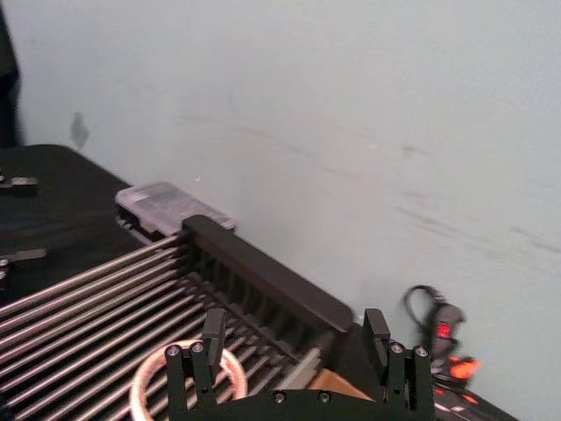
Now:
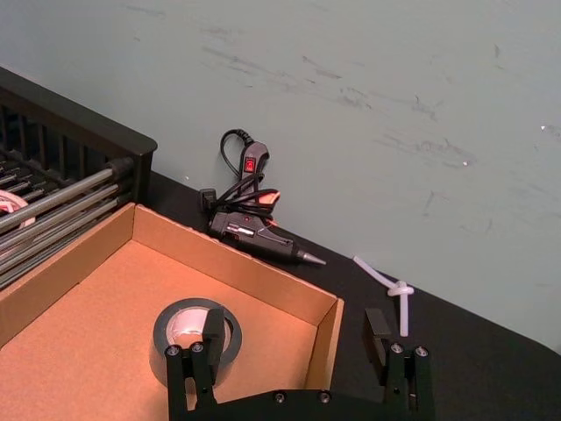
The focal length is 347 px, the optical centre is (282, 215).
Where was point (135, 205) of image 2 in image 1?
[330, 372]
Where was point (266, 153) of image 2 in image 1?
[461, 317]
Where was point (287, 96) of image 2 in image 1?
[491, 262]
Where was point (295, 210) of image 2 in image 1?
[490, 376]
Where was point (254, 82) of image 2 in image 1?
[450, 245]
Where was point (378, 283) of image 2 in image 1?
out of view
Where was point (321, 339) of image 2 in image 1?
out of view
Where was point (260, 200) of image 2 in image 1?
[456, 373]
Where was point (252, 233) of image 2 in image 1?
[445, 408]
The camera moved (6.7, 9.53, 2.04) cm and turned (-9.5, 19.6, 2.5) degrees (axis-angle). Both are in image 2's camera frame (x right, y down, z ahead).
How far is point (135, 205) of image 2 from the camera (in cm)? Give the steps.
Same point in image 1: (330, 372)
Lens distortion: small
Corrected for the turn = (330, 372) rotated by (9.5, -19.6, -2.5) degrees = (216, 308)
Parallax in y = 308 - 205 = 103 px
Pixels from centre = 308 - 215 = 93 px
Depth = (focal length × move down - pixels from centre × move ahead) / parallax = (347 × 9.53 - 93 × 2.04) / 103 = (3306.91 - 189.72) / 103 = 3117.19 / 103 = 30.3 cm
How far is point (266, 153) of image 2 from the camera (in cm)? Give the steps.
Same point in image 1: (461, 317)
Lens distortion: small
Corrected for the turn = (461, 317) rotated by (9.5, -19.6, -2.5) degrees = (328, 245)
Parallax in y = 245 - 153 = 92 px
Pixels from centre = 245 - 215 = 30 px
Depth = (focal length × move down - pixels from centre × move ahead) / parallax = (347 × 9.53 - 30 × 2.04) / 92 = (3306.91 - 61.2) / 92 = 3245.71 / 92 = 35.3 cm
